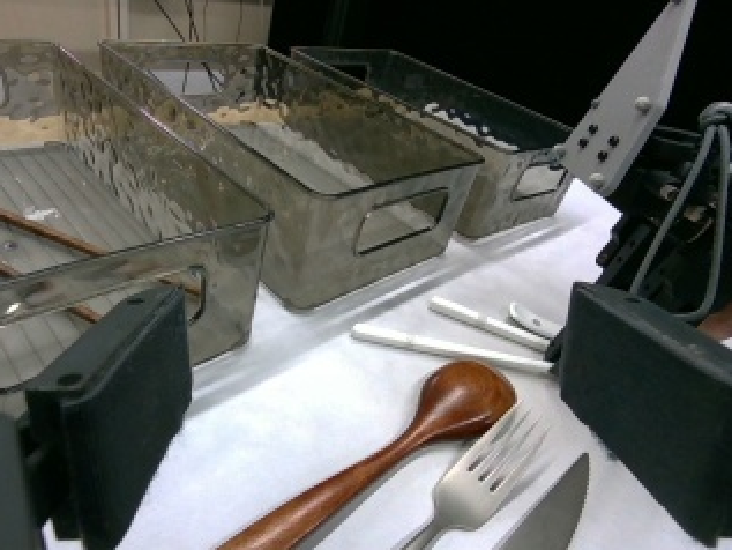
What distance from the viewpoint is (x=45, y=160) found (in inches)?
13.59

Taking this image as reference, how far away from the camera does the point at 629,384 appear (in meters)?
0.082

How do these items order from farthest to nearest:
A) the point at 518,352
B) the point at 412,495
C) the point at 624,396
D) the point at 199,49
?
the point at 199,49, the point at 518,352, the point at 412,495, the point at 624,396

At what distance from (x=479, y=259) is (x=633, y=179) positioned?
169 mm

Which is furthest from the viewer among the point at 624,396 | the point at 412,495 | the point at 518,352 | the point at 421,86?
the point at 421,86

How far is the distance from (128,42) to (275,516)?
377mm

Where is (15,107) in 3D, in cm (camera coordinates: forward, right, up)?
(33.9, -25.1, 12.0)

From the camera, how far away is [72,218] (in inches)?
11.76

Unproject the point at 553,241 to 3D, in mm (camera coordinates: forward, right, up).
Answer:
(446, 162, 29)

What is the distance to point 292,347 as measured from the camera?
0.261 metres

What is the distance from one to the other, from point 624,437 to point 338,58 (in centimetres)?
53.4

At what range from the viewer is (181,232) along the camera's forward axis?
275 mm

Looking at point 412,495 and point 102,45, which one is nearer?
point 412,495

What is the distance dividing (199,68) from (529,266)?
33.3 centimetres

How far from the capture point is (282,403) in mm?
229

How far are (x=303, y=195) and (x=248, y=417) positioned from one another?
4.20 inches

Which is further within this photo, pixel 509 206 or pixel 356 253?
pixel 509 206

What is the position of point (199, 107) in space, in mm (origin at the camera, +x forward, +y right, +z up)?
(458, -156, 157)

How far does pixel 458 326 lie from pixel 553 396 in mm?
65

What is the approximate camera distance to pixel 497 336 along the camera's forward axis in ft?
1.034

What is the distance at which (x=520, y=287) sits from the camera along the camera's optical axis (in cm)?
36.9

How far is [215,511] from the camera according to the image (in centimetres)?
18.1

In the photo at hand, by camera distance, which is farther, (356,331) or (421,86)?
(421,86)
